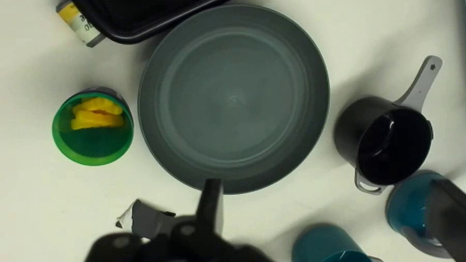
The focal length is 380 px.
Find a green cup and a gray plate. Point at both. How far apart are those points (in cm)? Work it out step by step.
Green cup: at (93, 146), depth: about 42.5 cm
Gray plate: at (233, 97), depth: about 51.6 cm
Offset across the image: about 16.7 cm
Depth offset = 51.6 - 42.5 = 9.1 cm
Distance = sqrt(offset across the image^2 + depth offset^2) = sqrt(16.7^2 + 9.1^2) = 19.0 cm
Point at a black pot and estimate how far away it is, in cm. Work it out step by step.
Pixel: (383, 132)
Edges: (384, 99), (423, 162)
Size in the image = sqrt((423 - 384)^2 + (162 - 99)^2) = 74 px
Actual size: about 10.7 cm
Depth = focal length * actual size / size in the image = 380 * 10.7 / 74 = 54.9 cm
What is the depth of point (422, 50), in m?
0.57
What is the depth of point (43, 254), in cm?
53.2
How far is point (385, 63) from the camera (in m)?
0.57
